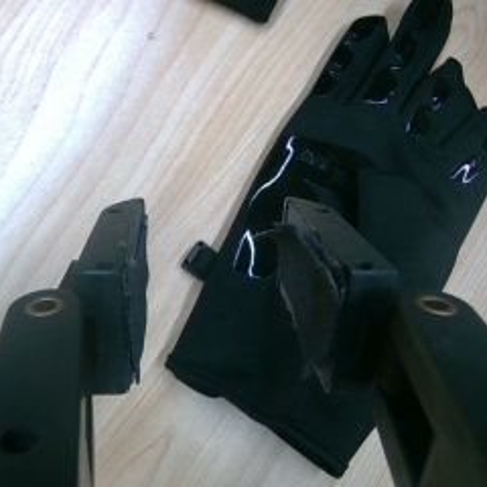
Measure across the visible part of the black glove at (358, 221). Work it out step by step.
True span ≈ 9.1 cm
Edge pixels: (259, 171), (449, 267)
Span in pixels = √((449 − 259)² + (267 − 171)²) = 213 px
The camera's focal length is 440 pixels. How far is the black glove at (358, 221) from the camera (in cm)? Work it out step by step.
Distance from the camera = focal length × true span / span in pixels = 440 × 9.1 / 213 = 18.8 cm
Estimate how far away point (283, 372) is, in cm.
16.2
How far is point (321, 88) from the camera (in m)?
0.200
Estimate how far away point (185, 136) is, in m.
0.195
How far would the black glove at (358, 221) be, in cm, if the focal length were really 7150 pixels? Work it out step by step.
Distance from the camera = focal length × true span / span in pixels = 7150 × 9.1 / 213 = 305.5 cm
